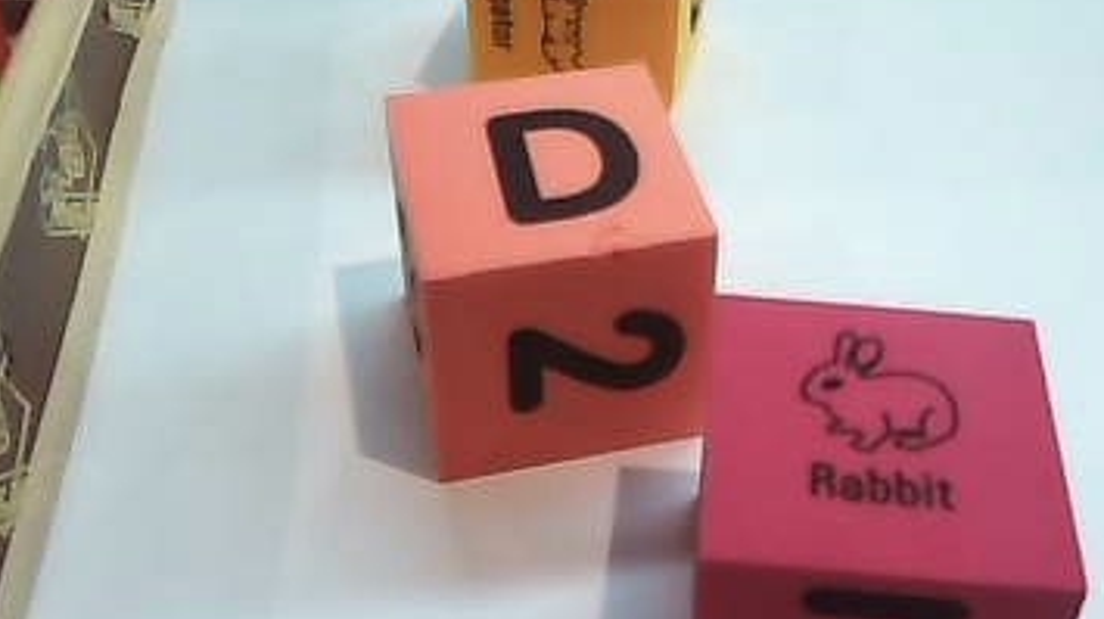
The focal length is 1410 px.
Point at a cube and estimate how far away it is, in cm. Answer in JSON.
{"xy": [890, 580], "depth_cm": 18.4}
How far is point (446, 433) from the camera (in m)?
0.247
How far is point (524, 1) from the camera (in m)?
0.322
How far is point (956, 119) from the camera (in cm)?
34.7
